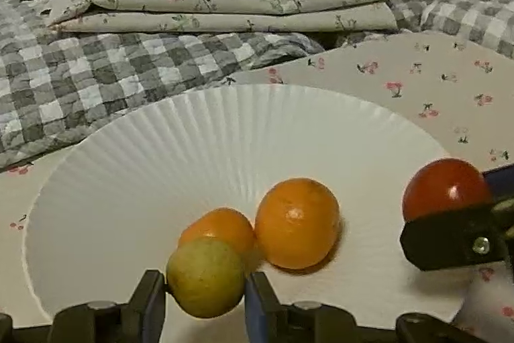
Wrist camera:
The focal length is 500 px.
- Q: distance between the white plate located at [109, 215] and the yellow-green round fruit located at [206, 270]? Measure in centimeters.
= 11.7
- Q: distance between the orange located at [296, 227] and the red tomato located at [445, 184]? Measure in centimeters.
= 7.9
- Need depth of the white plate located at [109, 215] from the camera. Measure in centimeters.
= 25.5
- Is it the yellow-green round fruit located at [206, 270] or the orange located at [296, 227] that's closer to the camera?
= yellow-green round fruit
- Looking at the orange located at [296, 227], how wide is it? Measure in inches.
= 1.6
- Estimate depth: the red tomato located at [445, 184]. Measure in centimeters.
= 15.7
